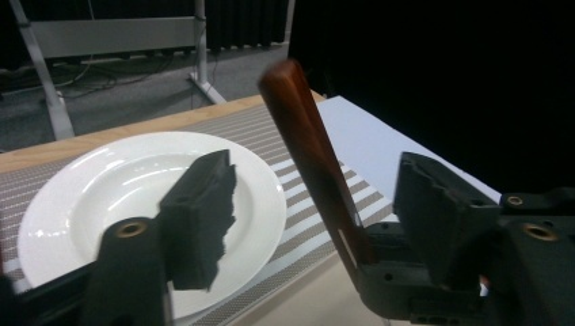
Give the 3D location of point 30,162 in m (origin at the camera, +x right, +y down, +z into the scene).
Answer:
(-0.304, -0.001, 0.346)

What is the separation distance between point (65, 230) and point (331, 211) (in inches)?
9.43

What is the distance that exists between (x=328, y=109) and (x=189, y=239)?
46.6cm

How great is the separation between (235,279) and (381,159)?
284mm

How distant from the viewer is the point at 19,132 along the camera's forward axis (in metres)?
1.28

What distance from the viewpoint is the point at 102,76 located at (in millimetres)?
1715

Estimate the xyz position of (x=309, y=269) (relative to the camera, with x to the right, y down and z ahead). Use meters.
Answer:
(0.020, 0.093, 0.255)

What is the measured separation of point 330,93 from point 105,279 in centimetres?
133.6

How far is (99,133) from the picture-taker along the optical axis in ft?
1.33

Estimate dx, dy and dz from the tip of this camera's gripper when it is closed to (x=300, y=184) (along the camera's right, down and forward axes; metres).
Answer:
(0.006, 0.019, 0.242)

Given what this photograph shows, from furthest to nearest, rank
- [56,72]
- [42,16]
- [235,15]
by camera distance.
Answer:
[235,15] → [56,72] → [42,16]

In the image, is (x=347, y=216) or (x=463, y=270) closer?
(x=463, y=270)

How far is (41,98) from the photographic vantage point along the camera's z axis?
1488mm

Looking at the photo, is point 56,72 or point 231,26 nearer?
point 56,72

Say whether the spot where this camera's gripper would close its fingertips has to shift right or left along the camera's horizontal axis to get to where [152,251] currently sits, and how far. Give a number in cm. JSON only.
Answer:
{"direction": "left", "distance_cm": 3.8}

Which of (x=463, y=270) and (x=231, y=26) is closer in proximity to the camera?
(x=463, y=270)

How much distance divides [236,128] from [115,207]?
0.20 meters

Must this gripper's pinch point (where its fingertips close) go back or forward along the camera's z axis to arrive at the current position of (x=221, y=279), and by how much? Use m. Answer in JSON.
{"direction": "forward", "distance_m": 0.107}

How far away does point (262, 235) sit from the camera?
0.25m

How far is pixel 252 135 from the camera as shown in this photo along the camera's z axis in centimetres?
42.0

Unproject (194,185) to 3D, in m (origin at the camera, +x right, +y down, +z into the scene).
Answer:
(-0.024, 0.006, 0.078)

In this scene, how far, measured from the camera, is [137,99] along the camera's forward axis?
159.5 centimetres

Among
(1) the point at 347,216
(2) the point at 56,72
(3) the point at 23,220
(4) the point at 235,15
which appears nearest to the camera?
(1) the point at 347,216

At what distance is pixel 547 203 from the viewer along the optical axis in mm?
103

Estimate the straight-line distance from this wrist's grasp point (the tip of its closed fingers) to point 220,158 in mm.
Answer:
37

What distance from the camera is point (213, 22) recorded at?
2.14m

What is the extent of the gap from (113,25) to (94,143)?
1.29 metres
